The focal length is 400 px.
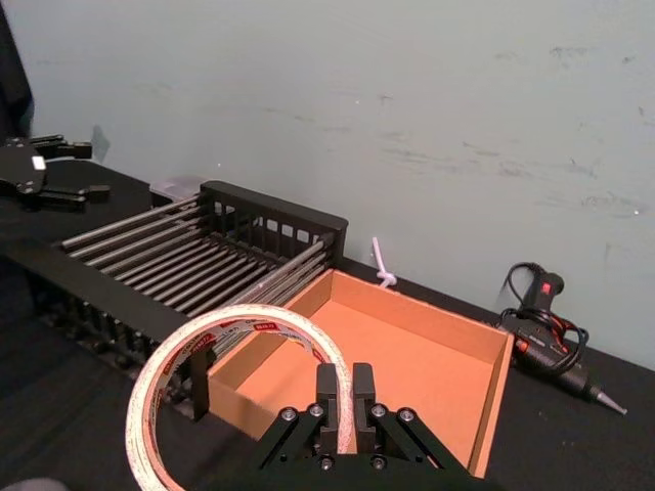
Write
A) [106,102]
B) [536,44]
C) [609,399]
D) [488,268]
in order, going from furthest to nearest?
[106,102]
[488,268]
[536,44]
[609,399]

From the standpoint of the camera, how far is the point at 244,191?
1.714ft

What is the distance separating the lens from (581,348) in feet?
1.192

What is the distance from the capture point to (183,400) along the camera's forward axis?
320 millimetres

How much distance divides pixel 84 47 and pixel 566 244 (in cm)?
86.6

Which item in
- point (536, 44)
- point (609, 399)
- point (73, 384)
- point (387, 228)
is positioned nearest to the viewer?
point (73, 384)

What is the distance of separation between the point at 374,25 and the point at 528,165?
0.760 feet

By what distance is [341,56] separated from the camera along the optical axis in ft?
1.598

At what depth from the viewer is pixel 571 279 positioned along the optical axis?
1.427 ft

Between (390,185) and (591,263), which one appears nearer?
(591,263)

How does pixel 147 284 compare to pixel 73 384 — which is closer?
pixel 73 384

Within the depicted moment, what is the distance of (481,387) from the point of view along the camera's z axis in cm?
36.6

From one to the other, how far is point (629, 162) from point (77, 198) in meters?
0.527

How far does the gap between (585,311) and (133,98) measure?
2.542 ft

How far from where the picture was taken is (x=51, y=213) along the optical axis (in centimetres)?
61.8

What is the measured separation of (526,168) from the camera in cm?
42.1

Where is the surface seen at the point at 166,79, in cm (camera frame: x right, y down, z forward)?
(-27.1, -28.5, 66.3)

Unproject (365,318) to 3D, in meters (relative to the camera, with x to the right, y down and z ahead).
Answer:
(0.040, 0.074, 0.444)

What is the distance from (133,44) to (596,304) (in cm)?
78.2

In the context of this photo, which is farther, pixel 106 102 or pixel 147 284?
pixel 106 102

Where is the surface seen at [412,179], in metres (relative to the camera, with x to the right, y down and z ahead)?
(0.101, -0.088, 0.491)

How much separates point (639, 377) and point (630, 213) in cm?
16.4

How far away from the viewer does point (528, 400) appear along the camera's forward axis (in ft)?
1.169
